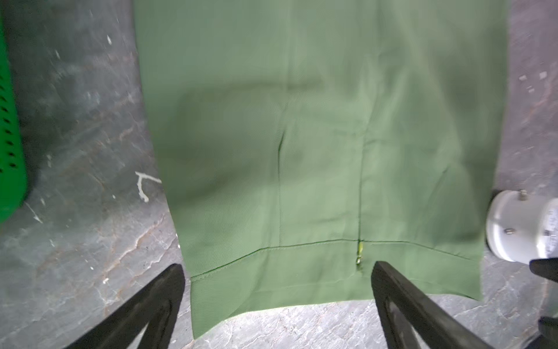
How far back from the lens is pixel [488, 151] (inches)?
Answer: 10.1 in.
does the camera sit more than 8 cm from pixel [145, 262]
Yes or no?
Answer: Yes.
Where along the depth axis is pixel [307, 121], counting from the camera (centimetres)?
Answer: 19.3 cm.
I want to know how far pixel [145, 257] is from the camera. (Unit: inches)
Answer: 6.7 in.
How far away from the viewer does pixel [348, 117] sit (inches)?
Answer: 8.0 in.
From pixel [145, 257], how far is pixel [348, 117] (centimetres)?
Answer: 22.9 cm.
